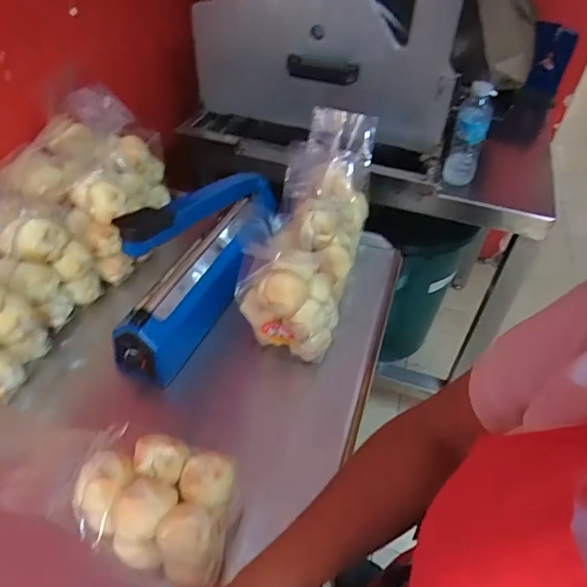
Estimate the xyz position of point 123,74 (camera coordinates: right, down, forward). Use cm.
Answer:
(-32.4, -41.9, 93.7)

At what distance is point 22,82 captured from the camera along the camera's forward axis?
1040mm

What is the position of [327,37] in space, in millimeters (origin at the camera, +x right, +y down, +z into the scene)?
(61, -453, 861)

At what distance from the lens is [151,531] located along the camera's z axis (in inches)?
16.47

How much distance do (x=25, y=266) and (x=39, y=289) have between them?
0.110 feet

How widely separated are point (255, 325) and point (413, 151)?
52.7 centimetres

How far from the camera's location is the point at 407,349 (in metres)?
1.483

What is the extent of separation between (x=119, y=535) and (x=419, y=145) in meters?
0.812

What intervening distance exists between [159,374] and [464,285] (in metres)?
1.426

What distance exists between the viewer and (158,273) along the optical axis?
748 mm

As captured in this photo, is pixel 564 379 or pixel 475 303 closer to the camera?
pixel 564 379

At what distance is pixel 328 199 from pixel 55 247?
1.148 ft

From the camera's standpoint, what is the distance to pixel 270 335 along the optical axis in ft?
1.961

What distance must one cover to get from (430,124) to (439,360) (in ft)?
3.701

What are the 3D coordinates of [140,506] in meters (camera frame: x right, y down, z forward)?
(-0.131, 0.182, 0.417)

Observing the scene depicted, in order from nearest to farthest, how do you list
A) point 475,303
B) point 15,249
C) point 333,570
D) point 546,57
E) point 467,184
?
point 333,570 → point 15,249 → point 467,184 → point 546,57 → point 475,303

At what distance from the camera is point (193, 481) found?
1.428 ft

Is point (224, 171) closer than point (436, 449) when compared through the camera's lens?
No

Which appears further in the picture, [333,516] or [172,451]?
[172,451]

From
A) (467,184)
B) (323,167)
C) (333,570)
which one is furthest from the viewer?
(467,184)

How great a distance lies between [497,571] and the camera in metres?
0.184

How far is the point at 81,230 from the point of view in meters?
0.652

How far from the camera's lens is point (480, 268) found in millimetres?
1811
